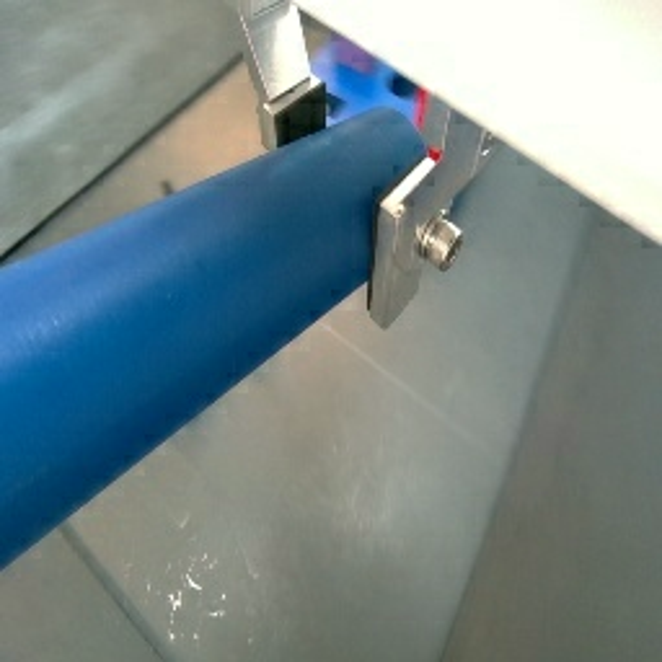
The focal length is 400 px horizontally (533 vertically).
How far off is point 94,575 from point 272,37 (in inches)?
12.73

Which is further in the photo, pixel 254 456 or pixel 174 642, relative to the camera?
pixel 254 456

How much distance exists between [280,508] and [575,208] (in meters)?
0.434

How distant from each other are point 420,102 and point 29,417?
0.499 metres

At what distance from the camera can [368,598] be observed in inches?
12.09

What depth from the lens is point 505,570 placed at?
0.957ft

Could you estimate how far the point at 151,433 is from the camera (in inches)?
3.59

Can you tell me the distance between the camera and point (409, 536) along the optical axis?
0.326m

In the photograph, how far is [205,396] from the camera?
0.321ft

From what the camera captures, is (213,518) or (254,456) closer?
(213,518)

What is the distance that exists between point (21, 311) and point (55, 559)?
0.964ft

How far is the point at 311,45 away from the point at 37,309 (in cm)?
64.5

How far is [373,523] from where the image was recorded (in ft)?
1.084

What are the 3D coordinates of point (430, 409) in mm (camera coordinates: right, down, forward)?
(99, 55, 374)

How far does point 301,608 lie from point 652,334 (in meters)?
0.325

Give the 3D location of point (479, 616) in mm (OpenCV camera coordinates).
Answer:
(111, 153, 284)

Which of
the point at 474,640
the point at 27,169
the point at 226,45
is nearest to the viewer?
the point at 474,640

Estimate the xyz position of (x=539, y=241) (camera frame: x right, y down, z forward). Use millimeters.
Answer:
(249, -77, 462)

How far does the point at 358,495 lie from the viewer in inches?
13.40

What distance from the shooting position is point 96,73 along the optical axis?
0.496 metres

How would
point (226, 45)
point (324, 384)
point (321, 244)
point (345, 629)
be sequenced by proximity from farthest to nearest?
point (226, 45), point (324, 384), point (345, 629), point (321, 244)

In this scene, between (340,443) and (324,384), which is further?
(324,384)

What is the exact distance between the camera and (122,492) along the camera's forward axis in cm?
33.9
